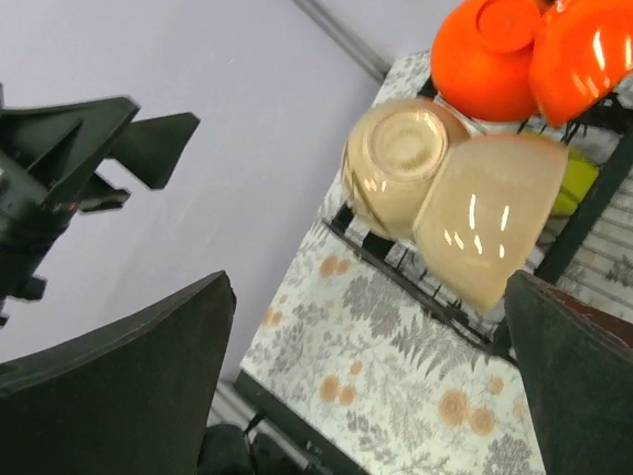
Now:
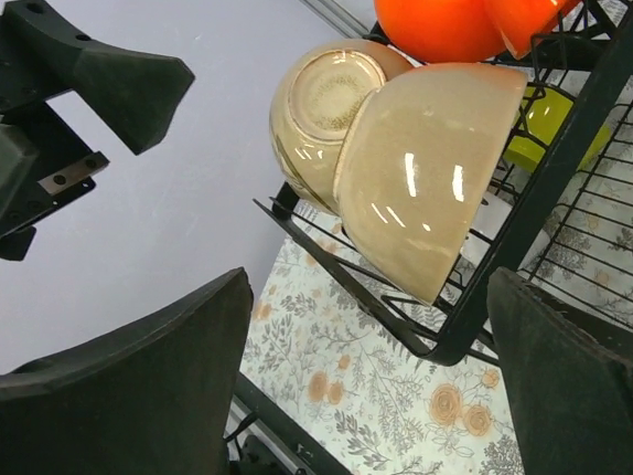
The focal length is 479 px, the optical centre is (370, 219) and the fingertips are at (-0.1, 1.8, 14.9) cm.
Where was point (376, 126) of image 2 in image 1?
[456, 178]
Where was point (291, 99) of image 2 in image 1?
[369, 143]
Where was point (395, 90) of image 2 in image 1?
[469, 153]
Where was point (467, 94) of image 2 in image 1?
[526, 163]
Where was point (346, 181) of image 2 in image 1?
[428, 216]
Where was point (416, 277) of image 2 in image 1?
[478, 293]
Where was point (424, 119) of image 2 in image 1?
[495, 178]
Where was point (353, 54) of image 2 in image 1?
[423, 114]
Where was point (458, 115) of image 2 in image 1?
[520, 178]
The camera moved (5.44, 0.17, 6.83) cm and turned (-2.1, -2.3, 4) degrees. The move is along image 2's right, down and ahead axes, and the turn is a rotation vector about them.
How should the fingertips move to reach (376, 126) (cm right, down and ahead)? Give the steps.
In image 1: (456, 178)
Lens distortion: small
Without the rotation = (456, 178) rotated by (2.1, 2.3, -4) degrees = (473, 153)
Disparity in x = 473 - 376 = 97 px
Pixels from centre = 473 - 370 = 103 px
Depth = (focal length × move right - pixels from centre × move ahead) / disparity = (479 × 5.44 - 103 × 6.83) / 97 = (2605.76 - 703.49) / 97 = 1902.27 / 97 = 19.6 cm
Right of the camera = (x - centre x) × depth / focal length = (376 - 370) × 19.6 / 479 = 0.2 cm
Down from the camera = (y - centre y) × depth / focal length = (126 - 219) × 19.6 / 479 = -3.8 cm
Offset = (right, down, depth) - fingertips = (0.2, -3.8, 19.6) - (-0.1, 1.8, 14.9) = (0.3, -5.6, 4.7) cm
If I closed now, would that point be between the fingertips? no
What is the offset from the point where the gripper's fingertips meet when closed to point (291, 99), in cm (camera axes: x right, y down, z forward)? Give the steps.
In image 1: (369, 143)
Lens distortion: small
Without the rotation = (369, 143) rotated by (2.1, 2.3, -4) degrees = (382, 124)
Disparity in x = 382 - 291 = 91 px
Pixels from centre = 382 - 370 = 12 px
Depth = (focal length × move right - pixels from centre × move ahead) / disparity = (479 × 5.44 - 12 × 6.83) / 91 = (2605.76 - 81.96) / 91 = 2523.8 / 91 = 27.7 cm
Right of the camera = (x - centre x) × depth / focal length = (291 - 370) × 27.7 / 479 = -4.6 cm
Down from the camera = (y - centre y) × depth / focal length = (99 - 219) × 27.7 / 479 = -6.9 cm
Offset = (right, down, depth) - fingertips = (-4.6, -6.9, 27.7) - (-0.1, 1.8, 14.9) = (-4.5, -8.7, 12.8) cm
If I closed now, would that point be between the fingertips? no
